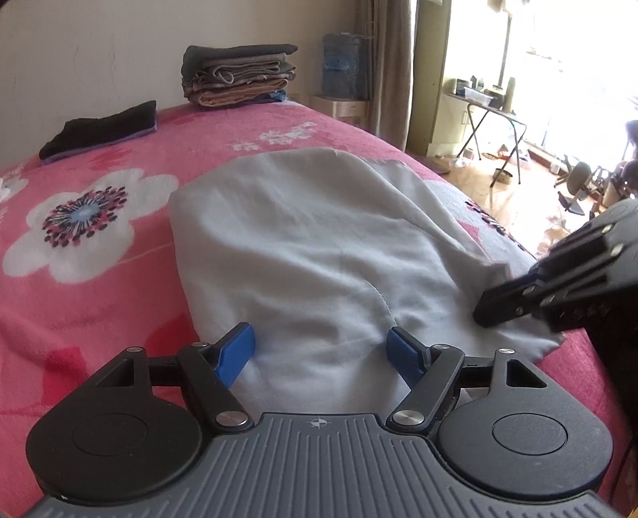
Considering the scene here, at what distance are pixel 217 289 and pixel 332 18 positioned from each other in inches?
70.49

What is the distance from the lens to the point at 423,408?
0.065 metres

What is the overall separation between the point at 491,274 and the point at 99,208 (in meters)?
0.400

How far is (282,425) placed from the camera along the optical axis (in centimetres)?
6.0

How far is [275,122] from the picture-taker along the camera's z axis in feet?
1.629

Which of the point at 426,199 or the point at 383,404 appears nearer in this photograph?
the point at 383,404

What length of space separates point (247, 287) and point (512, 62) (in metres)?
2.484

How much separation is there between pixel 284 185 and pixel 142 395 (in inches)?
8.39

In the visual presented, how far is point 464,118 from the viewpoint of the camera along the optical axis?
161.3 centimetres

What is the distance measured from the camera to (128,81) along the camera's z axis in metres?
1.034

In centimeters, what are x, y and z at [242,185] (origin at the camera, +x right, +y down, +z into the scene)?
(-6.4, -6.7, 24.4)

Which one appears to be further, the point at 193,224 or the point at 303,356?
the point at 193,224

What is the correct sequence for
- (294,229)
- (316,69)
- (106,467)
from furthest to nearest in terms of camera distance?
(316,69), (294,229), (106,467)

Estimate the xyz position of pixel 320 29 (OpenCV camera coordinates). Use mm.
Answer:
(21, -1309, 1292)

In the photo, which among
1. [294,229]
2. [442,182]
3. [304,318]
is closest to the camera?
[304,318]

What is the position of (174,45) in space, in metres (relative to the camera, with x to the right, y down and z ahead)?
(-0.693, -1.060, 1.038)

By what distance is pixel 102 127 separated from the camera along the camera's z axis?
20.13 inches

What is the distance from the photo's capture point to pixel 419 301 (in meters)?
0.171

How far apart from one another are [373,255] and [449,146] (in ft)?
6.204

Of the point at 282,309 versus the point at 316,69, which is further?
the point at 316,69

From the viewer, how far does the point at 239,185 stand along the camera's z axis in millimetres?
244

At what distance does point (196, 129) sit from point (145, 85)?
41.62 inches

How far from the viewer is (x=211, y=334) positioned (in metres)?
0.156
